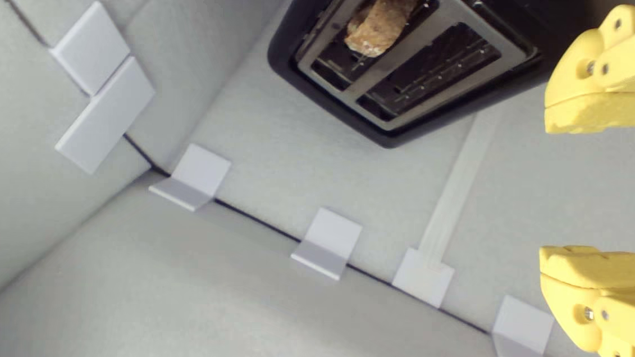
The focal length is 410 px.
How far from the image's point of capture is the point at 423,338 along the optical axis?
27.27 inches

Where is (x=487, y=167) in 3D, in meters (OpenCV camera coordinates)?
(0.334, -0.021, 0.819)

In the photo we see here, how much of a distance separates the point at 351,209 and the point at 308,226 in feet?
0.293

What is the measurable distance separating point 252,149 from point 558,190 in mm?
600

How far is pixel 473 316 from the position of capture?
75.7 centimetres

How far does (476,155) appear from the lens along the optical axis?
0.826 m

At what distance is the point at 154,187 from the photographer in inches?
30.09

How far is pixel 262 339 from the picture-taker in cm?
61.4

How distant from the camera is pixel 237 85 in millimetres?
859

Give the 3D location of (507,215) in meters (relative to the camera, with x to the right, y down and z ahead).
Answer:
(0.365, 0.071, 0.797)

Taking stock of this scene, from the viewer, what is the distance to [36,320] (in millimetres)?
584

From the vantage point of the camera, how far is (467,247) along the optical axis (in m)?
0.784

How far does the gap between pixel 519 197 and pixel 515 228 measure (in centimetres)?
6.0

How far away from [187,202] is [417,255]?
44.1 cm
